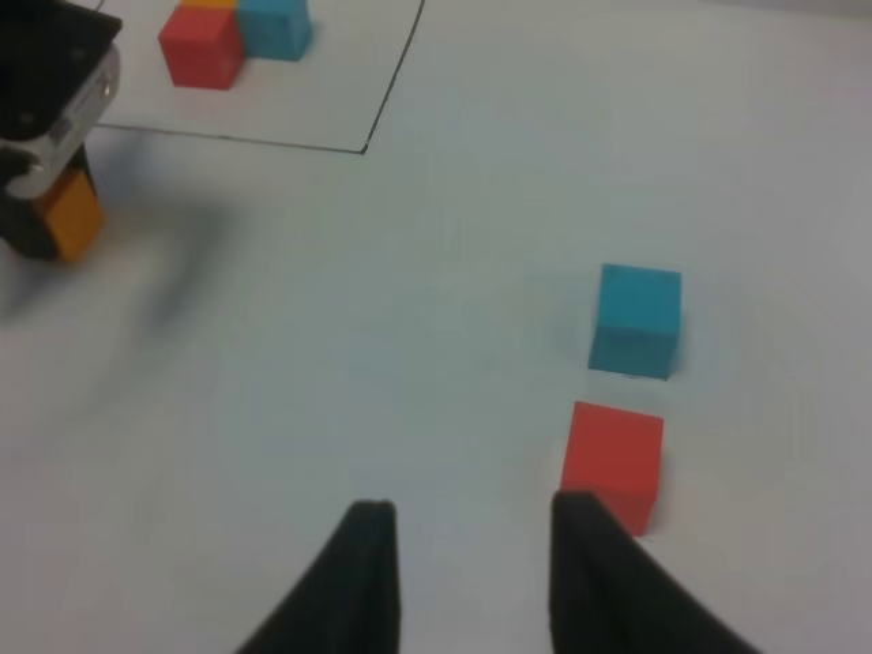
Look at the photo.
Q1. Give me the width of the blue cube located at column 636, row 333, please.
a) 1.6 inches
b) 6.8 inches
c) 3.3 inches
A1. a) 1.6 inches

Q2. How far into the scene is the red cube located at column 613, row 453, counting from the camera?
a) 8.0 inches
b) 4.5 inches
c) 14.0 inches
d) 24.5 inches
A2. c) 14.0 inches

